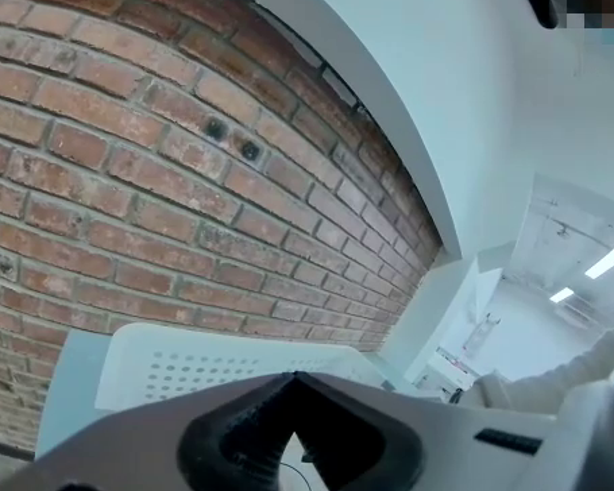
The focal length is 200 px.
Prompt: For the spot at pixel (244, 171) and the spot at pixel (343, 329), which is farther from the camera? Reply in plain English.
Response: Looking at the spot at pixel (244, 171) and the spot at pixel (343, 329), the one further back is the spot at pixel (343, 329).

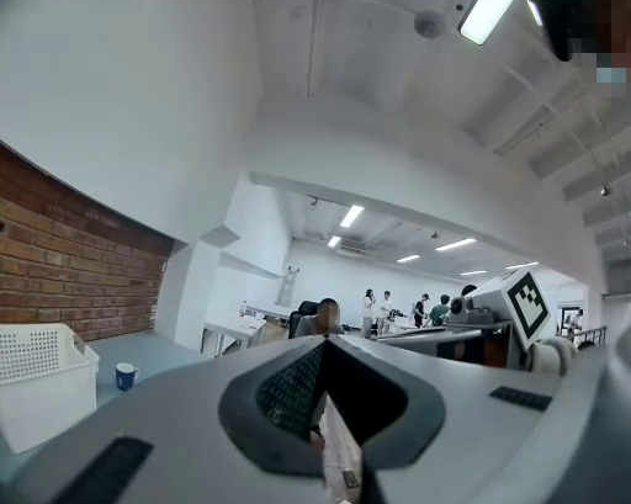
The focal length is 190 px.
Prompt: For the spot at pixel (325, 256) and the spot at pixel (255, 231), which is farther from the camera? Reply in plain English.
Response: Looking at the spot at pixel (325, 256) and the spot at pixel (255, 231), the one further back is the spot at pixel (325, 256).

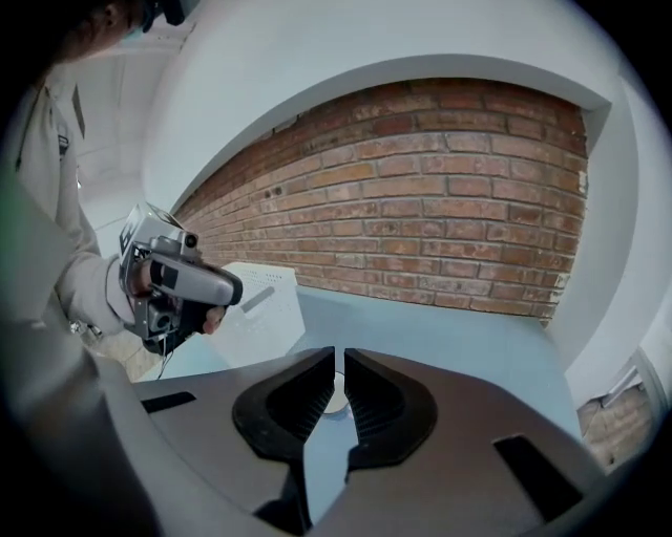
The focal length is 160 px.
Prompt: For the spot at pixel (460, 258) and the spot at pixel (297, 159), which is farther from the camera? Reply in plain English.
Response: Looking at the spot at pixel (460, 258) and the spot at pixel (297, 159), the one further back is the spot at pixel (297, 159).

